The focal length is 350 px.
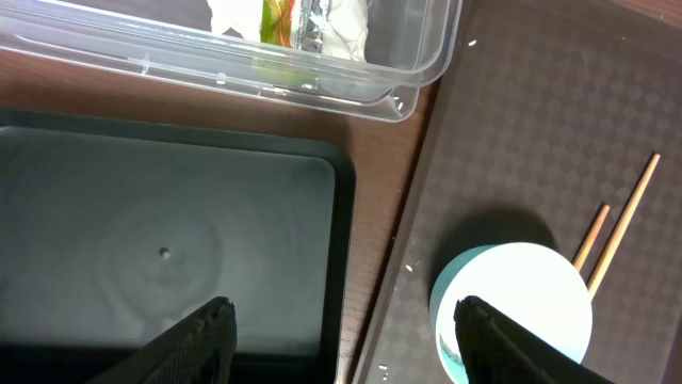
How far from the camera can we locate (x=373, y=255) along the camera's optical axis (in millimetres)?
284

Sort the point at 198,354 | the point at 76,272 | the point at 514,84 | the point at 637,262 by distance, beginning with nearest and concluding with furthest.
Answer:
the point at 198,354 < the point at 76,272 < the point at 514,84 < the point at 637,262

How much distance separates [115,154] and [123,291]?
103mm

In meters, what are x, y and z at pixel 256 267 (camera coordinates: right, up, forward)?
(-0.068, -0.058, 0.270)

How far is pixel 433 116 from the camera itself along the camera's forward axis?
281 millimetres

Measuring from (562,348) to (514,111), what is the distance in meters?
0.191

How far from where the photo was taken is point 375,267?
28.4cm

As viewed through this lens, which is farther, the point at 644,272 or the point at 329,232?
the point at 644,272

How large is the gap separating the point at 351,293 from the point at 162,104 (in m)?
0.207

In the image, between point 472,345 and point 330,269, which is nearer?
point 472,345

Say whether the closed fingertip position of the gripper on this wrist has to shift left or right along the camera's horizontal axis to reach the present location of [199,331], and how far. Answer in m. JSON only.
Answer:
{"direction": "left", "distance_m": 0.031}

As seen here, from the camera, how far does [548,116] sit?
0.294 meters

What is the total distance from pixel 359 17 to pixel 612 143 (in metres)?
0.246

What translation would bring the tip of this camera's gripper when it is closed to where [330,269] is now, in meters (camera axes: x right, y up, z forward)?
(-0.009, -0.026, 0.177)

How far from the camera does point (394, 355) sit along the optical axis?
28.7 cm

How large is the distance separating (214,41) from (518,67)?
0.245 m

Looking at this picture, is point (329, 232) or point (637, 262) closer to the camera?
point (329, 232)

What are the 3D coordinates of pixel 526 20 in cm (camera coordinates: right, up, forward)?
(15.4, 14.4, 28.8)

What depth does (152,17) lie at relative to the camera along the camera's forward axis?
0.831 feet

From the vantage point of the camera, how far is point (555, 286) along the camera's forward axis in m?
0.263

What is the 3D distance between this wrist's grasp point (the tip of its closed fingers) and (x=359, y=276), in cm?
19.2

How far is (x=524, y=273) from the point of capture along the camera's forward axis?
26.9 centimetres

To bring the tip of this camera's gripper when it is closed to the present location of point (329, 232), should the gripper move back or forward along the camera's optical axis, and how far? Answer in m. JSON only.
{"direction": "forward", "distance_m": 0.179}

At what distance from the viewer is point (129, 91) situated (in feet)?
0.830

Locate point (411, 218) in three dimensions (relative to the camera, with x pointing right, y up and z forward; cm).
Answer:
(5.6, -2.1, 28.3)

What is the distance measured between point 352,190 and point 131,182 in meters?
0.164

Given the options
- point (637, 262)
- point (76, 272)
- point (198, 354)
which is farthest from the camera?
point (637, 262)
